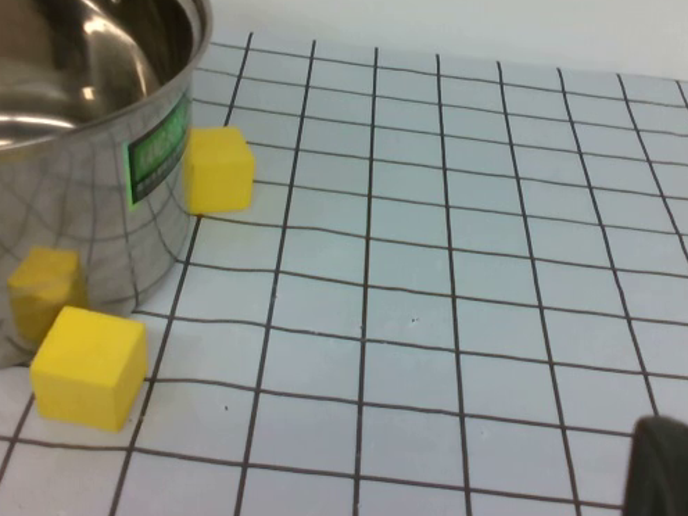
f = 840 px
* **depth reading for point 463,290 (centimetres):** 49
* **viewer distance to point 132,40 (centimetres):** 47
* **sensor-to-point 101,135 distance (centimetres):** 34
